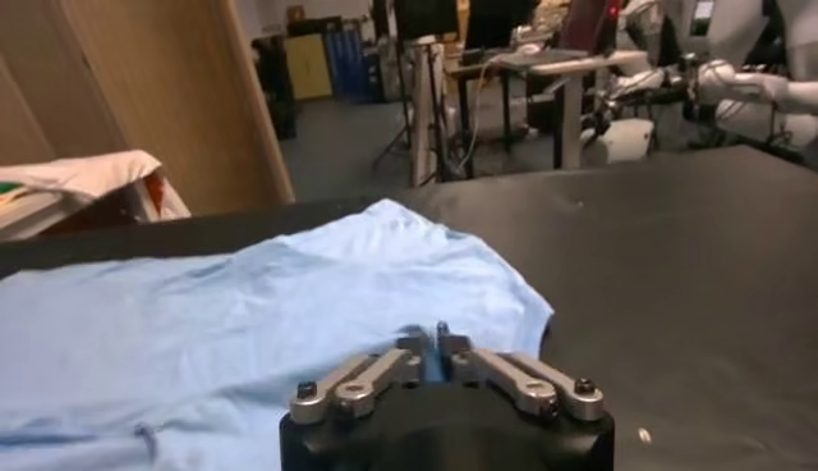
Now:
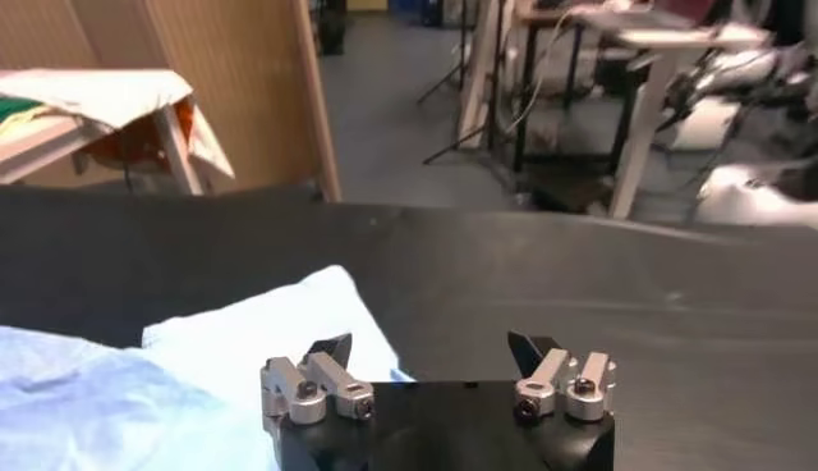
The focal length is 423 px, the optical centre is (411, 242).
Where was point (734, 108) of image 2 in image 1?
[649, 124]
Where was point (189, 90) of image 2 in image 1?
[158, 164]
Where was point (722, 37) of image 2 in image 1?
[614, 56]
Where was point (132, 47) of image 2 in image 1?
[95, 145]
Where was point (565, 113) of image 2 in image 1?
[508, 153]
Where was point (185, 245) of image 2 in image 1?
[180, 247]
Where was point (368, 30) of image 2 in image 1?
[317, 113]
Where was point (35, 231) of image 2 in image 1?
[38, 262]
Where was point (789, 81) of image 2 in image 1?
[671, 82]
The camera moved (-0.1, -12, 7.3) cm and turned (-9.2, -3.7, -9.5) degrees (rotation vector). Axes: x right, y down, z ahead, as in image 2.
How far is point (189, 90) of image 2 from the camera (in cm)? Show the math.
Match in image 1: (158, 164)
Lens distortion: small
With the camera's turn undone = (158, 164) rotated by (9.2, 3.7, 9.5) degrees = (204, 55)
Parallax in y = 55 - 90 = -35 px
Pixels from centre = 55 - 242 = -187 px
Depth = (focal length * move down - pixels from centre * move ahead) / parallax = (423 * (-12) - (-187) * 7.3) / (-35) = (-5076 - (-1365.1)) / (-35) = -3710.9 / (-35) = 106.0 cm
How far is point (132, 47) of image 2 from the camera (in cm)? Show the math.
Match in image 1: (95, 145)
Lens distortion: small
With the camera's turn undone = (95, 145) rotated by (9.2, 3.7, 9.5) degrees = (144, 26)
Parallax in y = 26 - 47 = -21 px
Pixels from centre = 26 - 242 = -216 px
Depth = (focal length * move down - pixels from centre * move ahead) / parallax = (423 * (-12) - (-216) * 7.3) / (-21) = (-5076 - (-1576.8)) / (-21) = -3499.2 / (-21) = 166.6 cm
